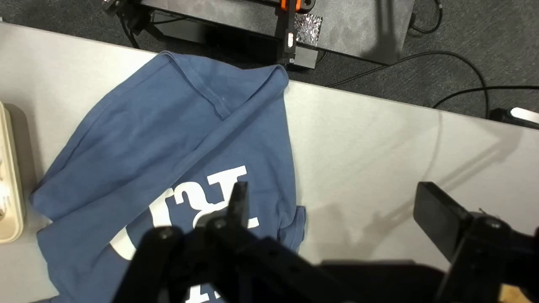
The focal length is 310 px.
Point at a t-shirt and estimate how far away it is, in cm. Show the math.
Location: (182, 134)
Endpoints: (30, 200), (290, 142)
Size in the image = √((290 - 30)² + (200 - 142)²) = 266 px
Real size ≈ 41.9 cm
Depth = focal length × real size / size in the image = 310 × 41.9 / 266 = 48.8 cm
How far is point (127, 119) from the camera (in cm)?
49.0
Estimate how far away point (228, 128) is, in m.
0.470
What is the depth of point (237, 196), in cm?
13.8
